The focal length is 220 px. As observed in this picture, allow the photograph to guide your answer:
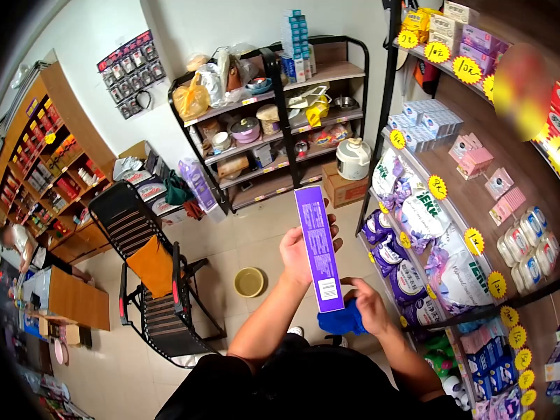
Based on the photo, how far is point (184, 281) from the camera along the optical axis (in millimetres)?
1276

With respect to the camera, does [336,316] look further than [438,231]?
No

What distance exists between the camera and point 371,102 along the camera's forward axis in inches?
57.29

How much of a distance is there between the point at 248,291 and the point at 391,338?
1.394 m

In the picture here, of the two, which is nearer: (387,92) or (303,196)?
(303,196)

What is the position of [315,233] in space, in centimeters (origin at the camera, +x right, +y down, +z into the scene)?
(5.9, 4.0, 35.5)

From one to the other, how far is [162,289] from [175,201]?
2.482ft

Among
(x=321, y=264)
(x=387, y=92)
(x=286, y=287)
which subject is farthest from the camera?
(x=387, y=92)

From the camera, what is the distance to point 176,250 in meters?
1.345

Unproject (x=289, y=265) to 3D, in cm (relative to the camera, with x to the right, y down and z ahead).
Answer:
(1.8, 10.8, 41.1)

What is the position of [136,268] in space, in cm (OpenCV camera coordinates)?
(-105.4, 42.3, 126.8)

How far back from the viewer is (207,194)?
5.913 ft

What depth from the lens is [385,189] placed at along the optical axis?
0.987m

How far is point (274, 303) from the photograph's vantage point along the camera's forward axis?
1.329 feet

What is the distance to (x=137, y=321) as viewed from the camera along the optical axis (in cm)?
119.9

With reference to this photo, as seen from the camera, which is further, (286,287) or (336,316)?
(286,287)

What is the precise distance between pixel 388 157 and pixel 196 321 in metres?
1.842

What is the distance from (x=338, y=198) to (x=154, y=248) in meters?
1.503

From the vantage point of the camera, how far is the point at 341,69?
1363 millimetres

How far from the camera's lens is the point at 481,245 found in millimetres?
446

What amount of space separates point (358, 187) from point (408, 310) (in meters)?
1.088

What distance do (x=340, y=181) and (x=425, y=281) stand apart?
1120mm

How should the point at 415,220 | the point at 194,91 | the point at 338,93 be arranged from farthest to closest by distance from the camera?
1. the point at 338,93
2. the point at 194,91
3. the point at 415,220
